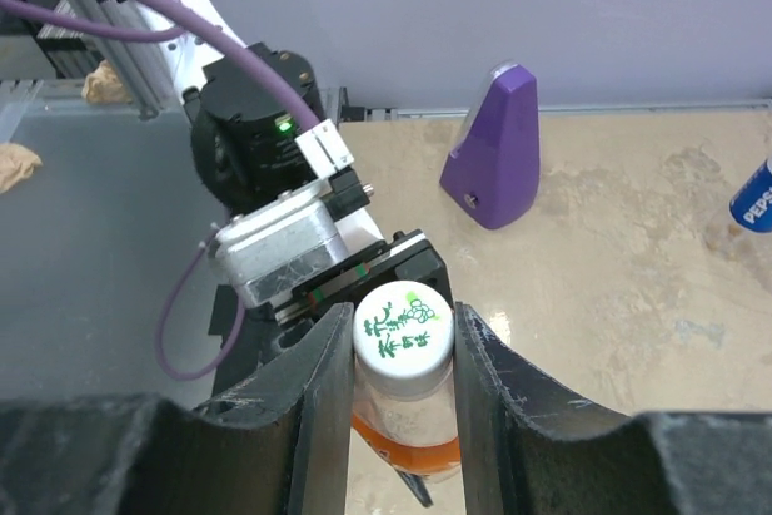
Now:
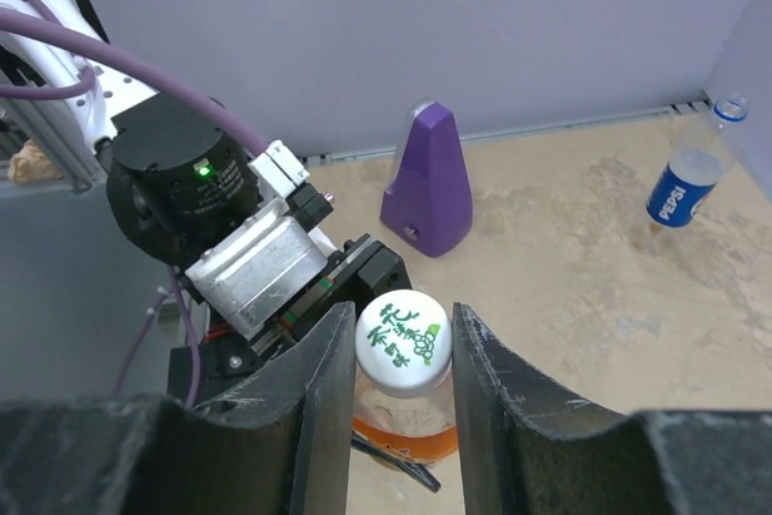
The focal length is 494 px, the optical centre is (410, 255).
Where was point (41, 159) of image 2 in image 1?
[114, 82]
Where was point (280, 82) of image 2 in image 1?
[356, 27]
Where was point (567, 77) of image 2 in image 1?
[660, 54]
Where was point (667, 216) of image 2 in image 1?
[753, 219]
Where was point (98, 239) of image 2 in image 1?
[159, 168]
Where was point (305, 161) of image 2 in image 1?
[370, 114]
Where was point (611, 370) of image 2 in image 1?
[662, 373]
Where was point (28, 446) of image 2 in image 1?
on the gripper
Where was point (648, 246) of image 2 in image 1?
[723, 248]
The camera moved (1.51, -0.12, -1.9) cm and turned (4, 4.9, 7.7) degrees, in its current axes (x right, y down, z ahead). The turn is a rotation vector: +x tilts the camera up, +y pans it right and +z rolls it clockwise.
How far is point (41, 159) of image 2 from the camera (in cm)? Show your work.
Match in image 1: (114, 82)
Lens distortion: small
Without the rotation = (114, 82) rotated by (-4, -4.9, -7.7) degrees = (41, 156)
Shift in y = 156 − 159 = -3 px, too small to triangulate
Depth by eye ≈ 74.4 cm
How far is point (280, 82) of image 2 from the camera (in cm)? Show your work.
Match in image 1: (356, 27)
Lens distortion: small
Without the rotation = (356, 27) rotated by (-4, -4.9, -7.7) degrees = (287, 76)
Shift in x = 287 − 280 = 7 px, too small to triangulate
Depth by eye ≈ 71.1 cm
